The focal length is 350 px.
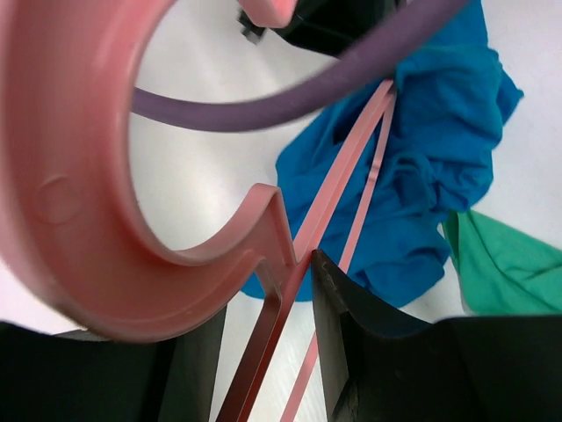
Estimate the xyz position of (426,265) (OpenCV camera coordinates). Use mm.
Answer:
(122, 44, 294)

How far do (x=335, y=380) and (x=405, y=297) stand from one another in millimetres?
251

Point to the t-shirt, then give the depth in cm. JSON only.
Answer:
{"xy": [439, 132], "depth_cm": 32.9}

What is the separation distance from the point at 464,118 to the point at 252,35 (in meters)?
0.235

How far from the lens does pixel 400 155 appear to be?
1.042ft

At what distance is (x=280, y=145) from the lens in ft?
1.343

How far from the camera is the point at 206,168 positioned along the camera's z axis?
1.343ft

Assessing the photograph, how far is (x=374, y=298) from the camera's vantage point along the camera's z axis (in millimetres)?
92

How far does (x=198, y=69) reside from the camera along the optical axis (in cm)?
46.4

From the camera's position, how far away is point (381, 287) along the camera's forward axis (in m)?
0.300

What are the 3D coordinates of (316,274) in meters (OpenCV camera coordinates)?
(0.011, 0.021, 0.118)

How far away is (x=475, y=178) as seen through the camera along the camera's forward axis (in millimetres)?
324

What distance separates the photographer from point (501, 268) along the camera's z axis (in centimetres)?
32.8

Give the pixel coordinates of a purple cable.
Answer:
[307,97]

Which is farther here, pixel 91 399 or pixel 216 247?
pixel 216 247

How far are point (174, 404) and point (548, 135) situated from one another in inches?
17.92

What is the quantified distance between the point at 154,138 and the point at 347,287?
0.395 metres

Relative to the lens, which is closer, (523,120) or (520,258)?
(520,258)

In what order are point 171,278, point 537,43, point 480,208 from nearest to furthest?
point 171,278 → point 480,208 → point 537,43
